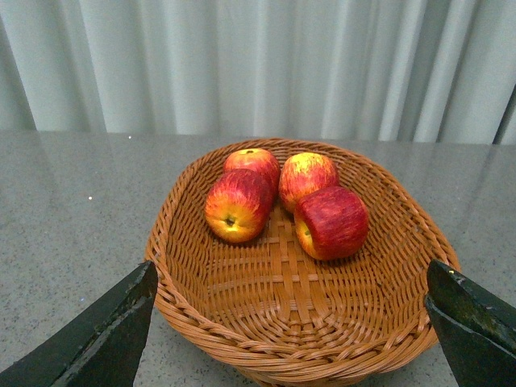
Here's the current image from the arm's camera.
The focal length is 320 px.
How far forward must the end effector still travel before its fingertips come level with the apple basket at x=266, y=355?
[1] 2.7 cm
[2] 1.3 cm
1
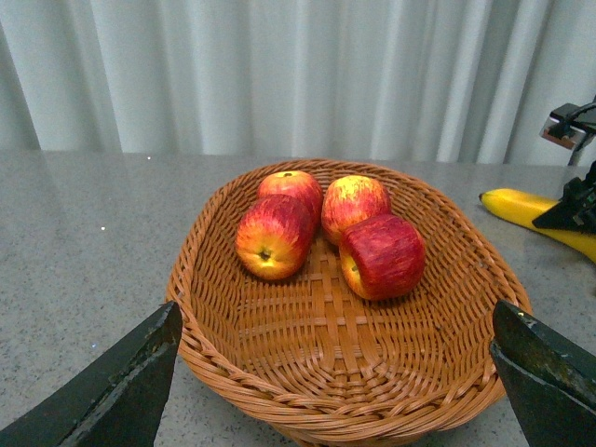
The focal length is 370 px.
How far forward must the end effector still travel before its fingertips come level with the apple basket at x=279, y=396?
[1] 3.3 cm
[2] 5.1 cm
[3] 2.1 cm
1
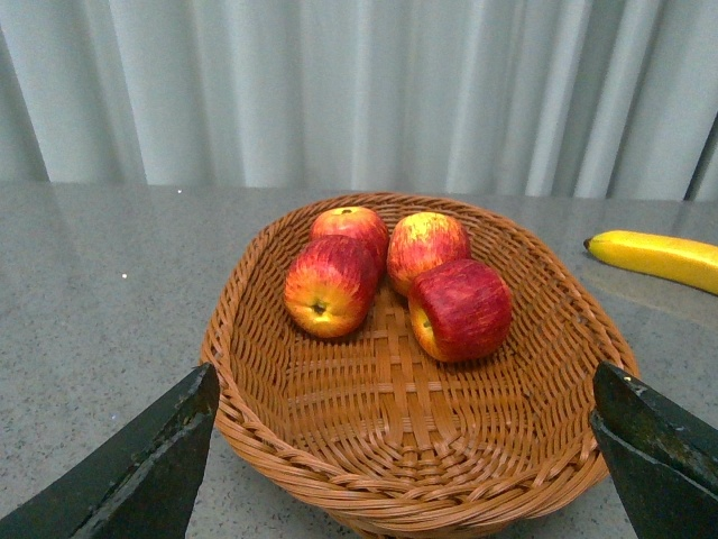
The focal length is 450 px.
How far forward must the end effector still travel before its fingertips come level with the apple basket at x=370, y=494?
2.7 cm.
